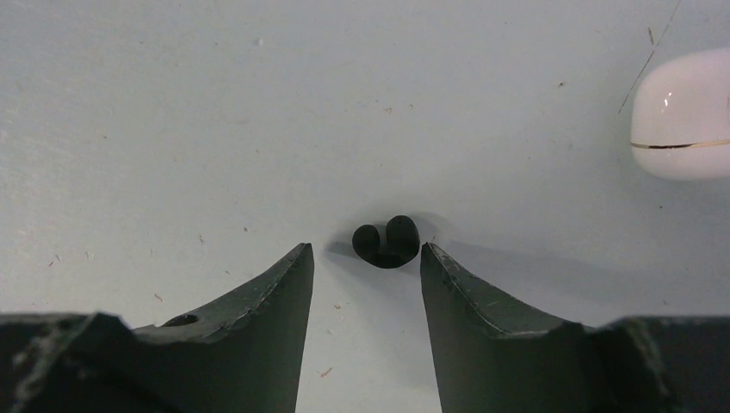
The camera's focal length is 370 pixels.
1. How far does the camera sit from the table near (172, 129)?
The distance between the camera and the table near (172, 129) comes out to 143 mm.
2. Estimate the distance from the camera to the black earbud near (392, 242).
The distance from the camera to the black earbud near (392, 242) is 147 mm.
3. Please report the distance between the lens and the spot at (269, 192).
The spot at (269, 192) lies at roughly 150 mm from the camera.
4. Is the spot at (460, 274) more in the foreground than the spot at (112, 182)? Reply YES or NO.
YES
5. camera to the spot at (329, 85) distance pls
The range from the camera to the spot at (329, 85) is 139 mm.
6. How far off is the spot at (286, 33) from whoever took this picture?
From where the picture was taken, the spot at (286, 33) is about 133 mm away.
7. Tell me if the spot at (281, 112) is beyond 300 mm from the camera. Reply YES or NO.
NO
